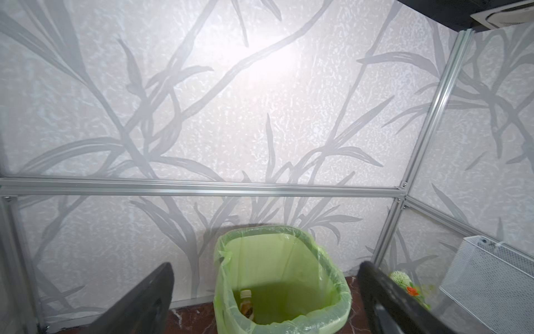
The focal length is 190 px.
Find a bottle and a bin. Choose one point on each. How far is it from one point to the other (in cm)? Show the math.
Bottle: at (245, 306), depth ≈ 53.7 cm
Bin: at (271, 260), depth ≈ 54.1 cm
Gap across the image ≈ 14.3 cm
Depth gap = 54.1 - 53.7 = 0.4 cm
Total distance = √(gap across the image² + depth gap²) = √(14.3² + 0.4²) = 14.3 cm
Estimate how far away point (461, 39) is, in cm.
63.3
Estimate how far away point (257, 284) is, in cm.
54.4
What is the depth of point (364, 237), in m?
0.841
